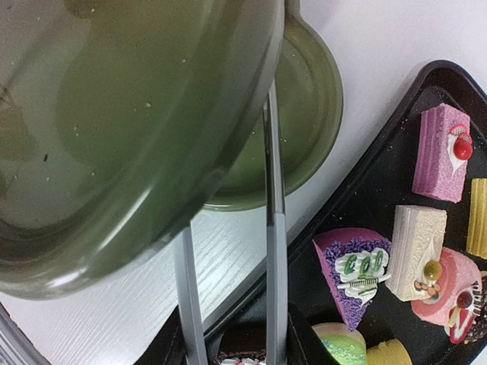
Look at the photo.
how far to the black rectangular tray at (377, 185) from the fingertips 5.6 inches.
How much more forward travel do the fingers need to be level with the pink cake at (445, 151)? 2.8 inches.
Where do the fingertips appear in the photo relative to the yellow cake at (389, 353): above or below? Above.
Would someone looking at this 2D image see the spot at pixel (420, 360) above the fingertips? No.
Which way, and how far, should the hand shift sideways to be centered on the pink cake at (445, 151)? Right: 5.6 inches.
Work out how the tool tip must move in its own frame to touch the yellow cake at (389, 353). Right: 4.8 inches; down: 4.0 inches; forward: 0.6 inches.
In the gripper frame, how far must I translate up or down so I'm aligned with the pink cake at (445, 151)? Up: 1.8 inches.
